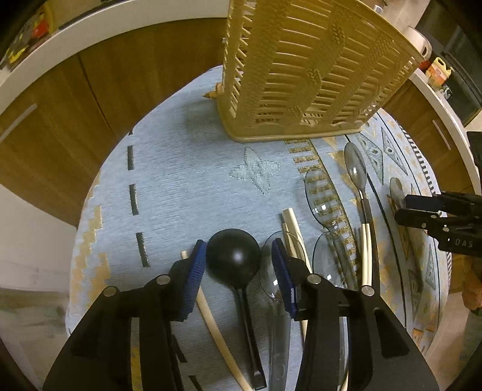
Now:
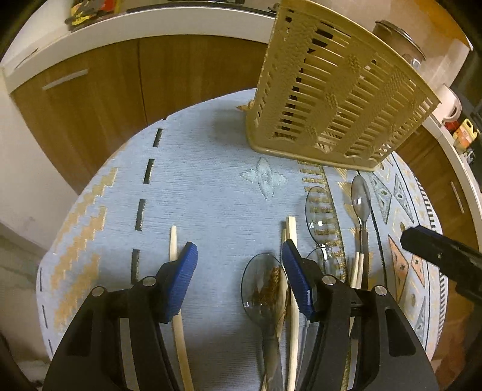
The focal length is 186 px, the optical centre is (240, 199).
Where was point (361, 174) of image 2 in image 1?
[350, 138]
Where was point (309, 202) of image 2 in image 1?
[307, 184]
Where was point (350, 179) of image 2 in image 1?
[340, 147]
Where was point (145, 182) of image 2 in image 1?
[134, 213]
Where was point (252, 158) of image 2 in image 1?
[237, 151]
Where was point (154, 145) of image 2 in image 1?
[129, 167]
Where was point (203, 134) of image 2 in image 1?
[177, 139]
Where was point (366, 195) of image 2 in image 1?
[360, 160]
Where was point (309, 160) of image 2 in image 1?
[295, 137]
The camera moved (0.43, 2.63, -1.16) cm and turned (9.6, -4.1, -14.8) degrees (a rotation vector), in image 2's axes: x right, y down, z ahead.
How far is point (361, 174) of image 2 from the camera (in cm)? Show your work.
Same point in image 1: (350, 138)
Lens distortion: too large to triangulate
Estimated depth ≈ 19.7 cm
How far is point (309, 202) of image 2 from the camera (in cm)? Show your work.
Same point in image 1: (307, 184)
Lens distortion: small
With the camera's turn undone = (307, 184) rotated by (-9.6, 4.1, 14.8) degrees = (321, 235)
Disparity in y = 235 - 202 = 33 px
Pixels from centre = 235 - 199 = 36 px
Depth = (focal length · move down - pixels from centre · move ahead) / disparity = (186 · 2.63 - 36 · (-1.16)) / 33 = (489.18 - (-41.76)) / 33 = 530.94 / 33 = 16.1 cm
